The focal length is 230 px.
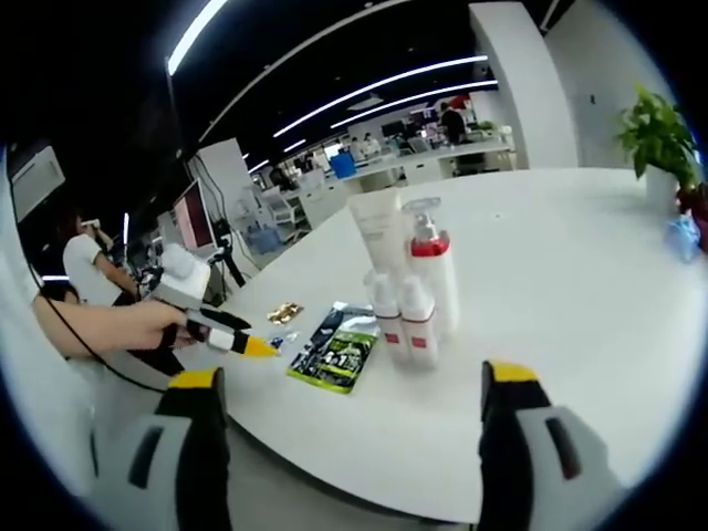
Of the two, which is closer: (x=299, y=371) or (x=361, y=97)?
(x=299, y=371)

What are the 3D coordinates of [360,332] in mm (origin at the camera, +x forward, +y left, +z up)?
(324, -11, -99)

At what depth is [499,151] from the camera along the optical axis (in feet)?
5.939

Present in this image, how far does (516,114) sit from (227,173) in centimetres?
475.5

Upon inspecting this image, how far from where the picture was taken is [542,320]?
21.0cm

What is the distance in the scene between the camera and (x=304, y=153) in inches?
198.92

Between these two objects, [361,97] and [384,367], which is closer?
[384,367]

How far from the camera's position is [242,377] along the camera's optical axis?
314mm

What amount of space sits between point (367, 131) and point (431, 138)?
1.914 meters

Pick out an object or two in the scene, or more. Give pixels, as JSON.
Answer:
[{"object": "white table", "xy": [553, 276]}, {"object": "potted plant", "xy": [657, 138]}]

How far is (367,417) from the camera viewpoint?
0.204 metres

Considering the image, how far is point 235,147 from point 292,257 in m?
4.523

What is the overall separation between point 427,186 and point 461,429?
1.042m

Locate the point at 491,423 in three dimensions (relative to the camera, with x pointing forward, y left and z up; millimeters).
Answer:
(61, -54, -62)

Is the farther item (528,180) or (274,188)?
(274,188)

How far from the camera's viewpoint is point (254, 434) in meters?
0.212

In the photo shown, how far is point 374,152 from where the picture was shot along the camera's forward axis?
190.28 inches

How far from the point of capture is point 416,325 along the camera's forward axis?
20.1 cm
